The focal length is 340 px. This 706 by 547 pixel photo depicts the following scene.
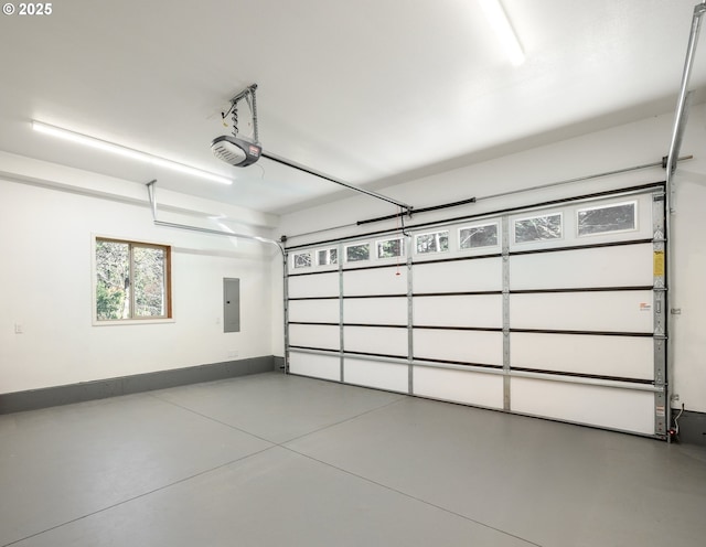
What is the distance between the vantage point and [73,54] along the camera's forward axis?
2662 mm

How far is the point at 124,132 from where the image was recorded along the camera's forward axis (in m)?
3.91

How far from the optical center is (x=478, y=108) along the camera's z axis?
351 cm

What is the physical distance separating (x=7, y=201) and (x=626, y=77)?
7.29 metres

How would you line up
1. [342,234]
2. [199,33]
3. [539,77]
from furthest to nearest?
1. [342,234]
2. [539,77]
3. [199,33]

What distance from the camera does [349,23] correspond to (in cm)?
241

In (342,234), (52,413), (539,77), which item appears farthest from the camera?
(342,234)

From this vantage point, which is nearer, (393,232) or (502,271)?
(502,271)

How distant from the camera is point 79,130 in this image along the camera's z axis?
3854 millimetres

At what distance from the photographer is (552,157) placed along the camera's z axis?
4262mm

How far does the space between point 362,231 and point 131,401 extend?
178 inches

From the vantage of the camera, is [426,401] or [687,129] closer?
[687,129]

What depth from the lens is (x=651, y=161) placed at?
3.65 metres

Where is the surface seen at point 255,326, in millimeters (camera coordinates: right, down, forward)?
(-2120, 1162, 7387)

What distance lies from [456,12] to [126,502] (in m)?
4.17

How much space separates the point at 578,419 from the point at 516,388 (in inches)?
27.6

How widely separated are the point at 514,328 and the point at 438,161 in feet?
8.21

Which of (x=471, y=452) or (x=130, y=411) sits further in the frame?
(x=130, y=411)

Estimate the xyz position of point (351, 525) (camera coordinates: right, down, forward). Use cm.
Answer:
(-1, 163, 220)

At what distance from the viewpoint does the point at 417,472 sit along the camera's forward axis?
2.87 m

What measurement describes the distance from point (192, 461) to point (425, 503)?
2114 millimetres

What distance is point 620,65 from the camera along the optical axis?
112 inches

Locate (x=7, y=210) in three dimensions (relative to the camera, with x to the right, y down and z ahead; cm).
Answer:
(-465, -85, 457)
